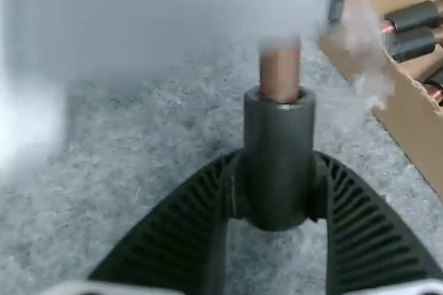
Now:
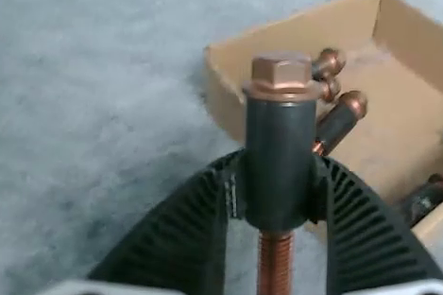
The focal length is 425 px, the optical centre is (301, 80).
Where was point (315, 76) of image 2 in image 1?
[434, 19]
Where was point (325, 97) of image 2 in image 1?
out of view
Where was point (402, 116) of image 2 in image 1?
out of view
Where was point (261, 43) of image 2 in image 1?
out of view
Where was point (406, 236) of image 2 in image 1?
on the gripper
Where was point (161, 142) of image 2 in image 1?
hidden
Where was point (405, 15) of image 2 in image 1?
out of view
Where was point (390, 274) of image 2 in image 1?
on the gripper
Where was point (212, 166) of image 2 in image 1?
on the gripper
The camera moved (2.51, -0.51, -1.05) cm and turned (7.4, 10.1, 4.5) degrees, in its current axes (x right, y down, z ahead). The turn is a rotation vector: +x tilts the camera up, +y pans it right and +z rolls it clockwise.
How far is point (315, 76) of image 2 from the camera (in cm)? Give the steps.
In image 1: (434, 19)
Lens distortion: small
Corrected for the turn = (434, 19) rotated by (-7.4, -10.1, -4.5) degrees = (351, 69)
Parallax in x = 351 - 315 = 36 px
Pixels from centre = 351 - 301 = 50 px
Depth = (focal length · move right - pixels from centre · move ahead) / parallax = (425 · 2.51 - 50 · (-1.05)) / 36 = (1066.75 - (-52.5)) / 36 = 1119.25 / 36 = 31.1 cm
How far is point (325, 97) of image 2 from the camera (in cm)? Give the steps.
In image 1: out of view, so can't triangulate
Depth ≈ 30.6 cm
